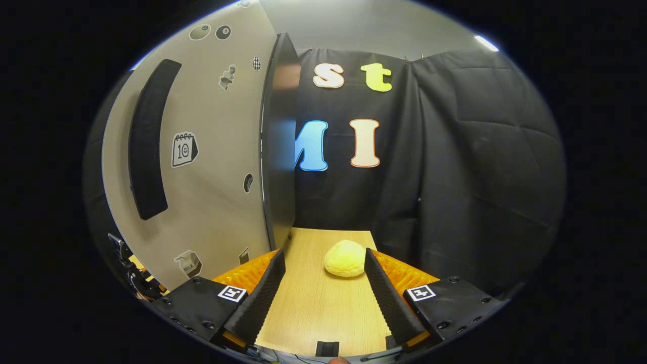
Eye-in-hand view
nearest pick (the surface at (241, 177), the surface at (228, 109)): the surface at (228, 109)
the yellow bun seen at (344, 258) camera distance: 46.6 centimeters
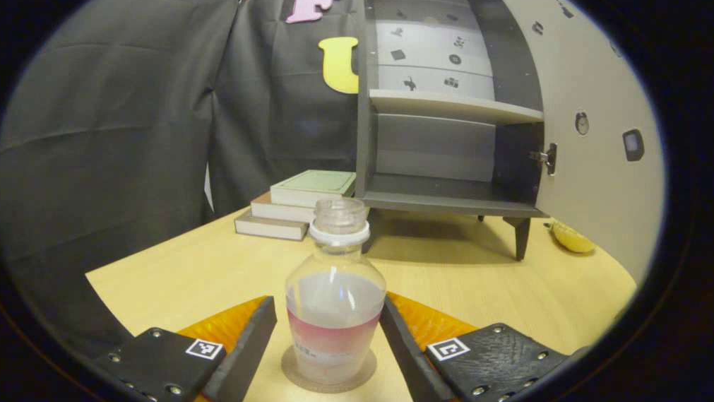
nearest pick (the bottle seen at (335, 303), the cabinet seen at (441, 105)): the bottle
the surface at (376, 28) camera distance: 52.7 centimeters
